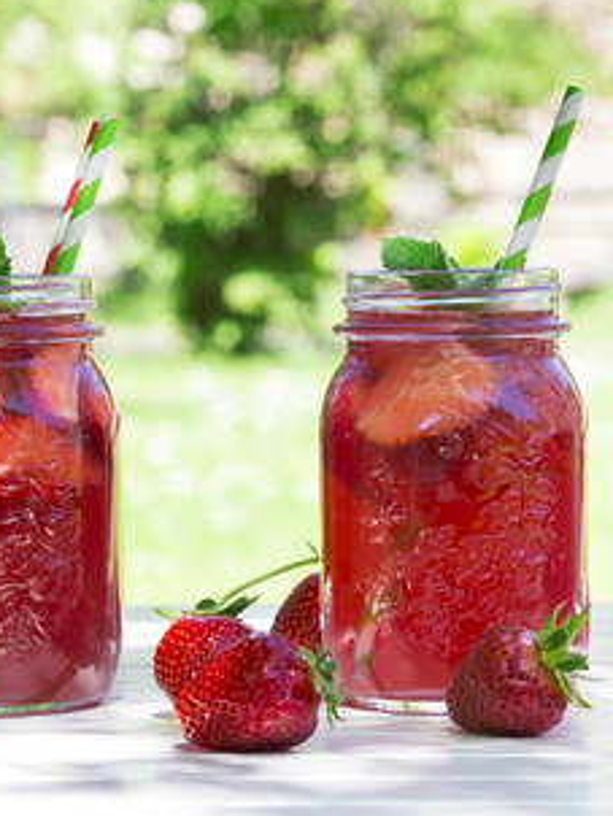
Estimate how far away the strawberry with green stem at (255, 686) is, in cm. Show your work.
Endpoints: (177, 697), (338, 697)
Real size ≈ 4.5 cm
Apparent size = 338 − 177 = 161 px
Focal length ≈ 3620 px
Depth = focal length × real size ÷ apparent size = 3620 × 4.5 ÷ 161 = 101.2 cm
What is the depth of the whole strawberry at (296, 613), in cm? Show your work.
Endpoints: (312, 573), (314, 653)
Real size ≈ 2.5 cm
Apparent size = √((314 − 312)² + (653 − 573)²) = 80 px
Depth = focal length × real size ÷ apparent size = 3620 × 2.5 ÷ 80 = 113.1 cm
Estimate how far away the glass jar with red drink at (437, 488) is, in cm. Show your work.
Endpoints: (443, 275), (443, 704)
Real size ≈ 12.8 cm
Apparent size = 704 − 275 = 429 px
Depth = focal length × real size ÷ apparent size = 3620 × 12.8 ÷ 429 = 108.0 cm
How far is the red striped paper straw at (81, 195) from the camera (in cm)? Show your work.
Endpoints: (109, 115), (56, 276)
Real size ≈ 5.2 cm
Apparent size = √((109 − 56)² + (276 − 115)²) = 169 px
Depth = focal length × real size ÷ apparent size = 3620 × 5.2 ÷ 169 = 111.4 cm
